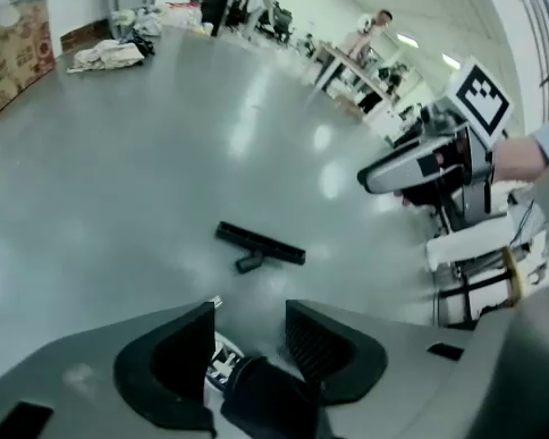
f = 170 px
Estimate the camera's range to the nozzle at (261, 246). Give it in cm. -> 46.6 cm
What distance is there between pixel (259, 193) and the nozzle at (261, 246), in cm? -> 20.9 cm
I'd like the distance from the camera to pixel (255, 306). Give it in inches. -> 16.6 in
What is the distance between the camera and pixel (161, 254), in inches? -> 13.9 in
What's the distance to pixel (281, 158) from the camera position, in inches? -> 29.2 in
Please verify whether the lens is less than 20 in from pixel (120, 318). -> yep
